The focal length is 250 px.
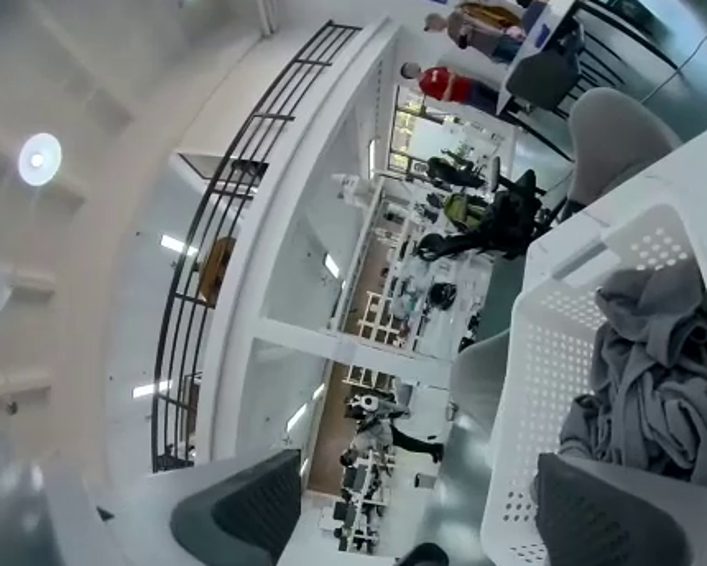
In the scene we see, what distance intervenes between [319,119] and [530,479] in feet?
12.759

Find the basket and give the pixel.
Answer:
(553, 359)

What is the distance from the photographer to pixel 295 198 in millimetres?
2948

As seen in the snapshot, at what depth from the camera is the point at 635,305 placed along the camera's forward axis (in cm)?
16.0

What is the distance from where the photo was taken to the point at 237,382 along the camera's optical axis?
2.570 metres

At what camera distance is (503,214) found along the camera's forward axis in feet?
4.900

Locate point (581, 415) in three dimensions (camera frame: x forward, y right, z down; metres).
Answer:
(0.200, 0.286, 0.162)

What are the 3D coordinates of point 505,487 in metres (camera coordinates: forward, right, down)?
(0.203, 0.179, 0.255)

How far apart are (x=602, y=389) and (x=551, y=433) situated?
99 mm

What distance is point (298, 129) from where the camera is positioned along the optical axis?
120.88 inches

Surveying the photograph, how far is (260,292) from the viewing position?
274.8 cm

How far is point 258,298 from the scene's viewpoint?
2.735m

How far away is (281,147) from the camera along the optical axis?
3026 millimetres
